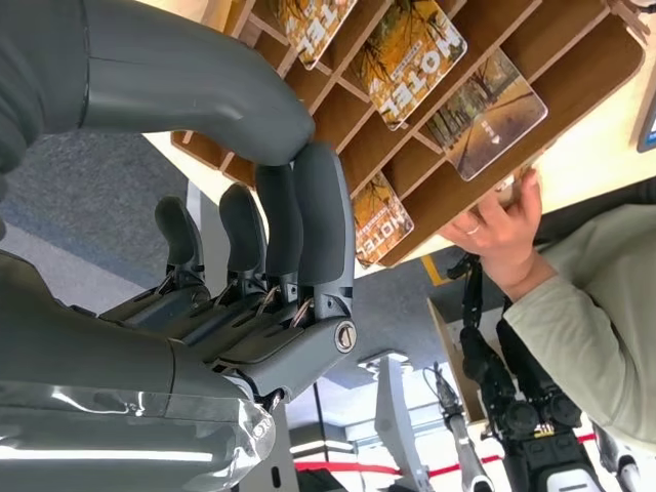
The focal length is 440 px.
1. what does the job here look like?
it looks like cards are being sorted into or taken out of a wooden rack with compartments.
2. the depth at the cards at (409, 57) in meters? Reply in plain English.
Its depth is about 0.21 m.
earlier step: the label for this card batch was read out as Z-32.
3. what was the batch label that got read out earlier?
it was Z-32.
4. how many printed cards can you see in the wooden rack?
there are four cards in the rack.
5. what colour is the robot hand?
the robot hand is dark grey.
